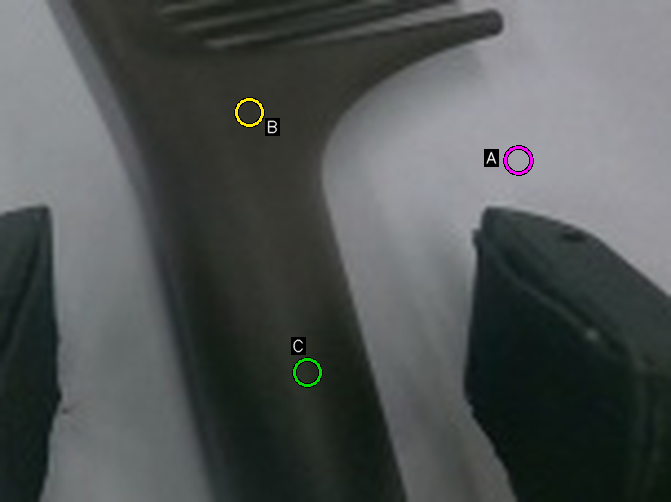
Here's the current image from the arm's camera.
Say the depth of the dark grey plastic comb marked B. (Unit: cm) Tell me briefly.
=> 11.2 cm, roughly.
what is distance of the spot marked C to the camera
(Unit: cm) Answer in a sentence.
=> The spot marked C sits about 10.7 cm away.
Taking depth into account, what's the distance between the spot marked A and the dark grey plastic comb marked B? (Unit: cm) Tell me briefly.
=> Roughly 3.4 cm.
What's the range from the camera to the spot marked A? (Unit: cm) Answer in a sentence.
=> The spot marked A sits about 12.2 cm away.
